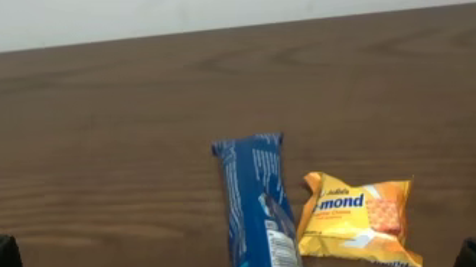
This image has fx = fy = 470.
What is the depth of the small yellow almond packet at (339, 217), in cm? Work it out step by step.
Actual size ≈ 6.1 cm
Opposite edges: (303, 214), (405, 224)
Apparent size = sqrt((405 - 303)^2 + (224 - 214)^2) = 102 px
Distance from the camera = focal length * actual size / apparent size = 470 * 6.1 / 102 = 28.1 cm
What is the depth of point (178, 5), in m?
0.61
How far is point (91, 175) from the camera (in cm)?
38.3
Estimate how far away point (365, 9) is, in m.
0.61
